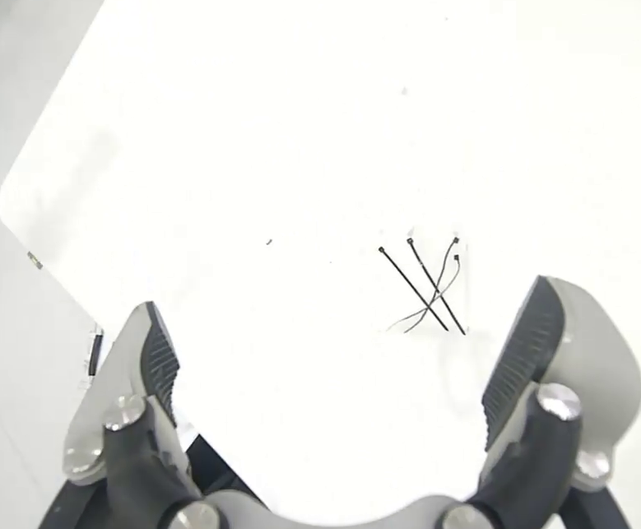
[request] Which one is more distant from the lens: pixel 597,349 or pixel 251,337? Format: JSON
[reply] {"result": "pixel 251,337"}
[request] How far from the camera would you say pixel 181,160 is, in m? A rough figure will do. Format: JSON
[reply] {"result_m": 0.47}
[request] Depth order question: does pixel 169,8 come after pixel 421,444 going away from the camera? Format: JSON
[reply] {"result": true}
[request] Depth of pixel 436,18 from the viewer, in m? A rough figure will do. Format: JSON
[reply] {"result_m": 0.36}
[request] How far is pixel 436,18 located from pixel 181,160, in m? A rough figure will do. Format: JSON
[reply] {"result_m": 0.33}
[request] Tell me the distance from the viewpoint to pixel 517,9. In m, please. A rough figure will do. Format: JSON
[reply] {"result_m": 0.33}
[request] how far pixel 597,349 from pixel 517,9
In m, please. A rough figure will do. Format: JSON
[reply] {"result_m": 0.38}
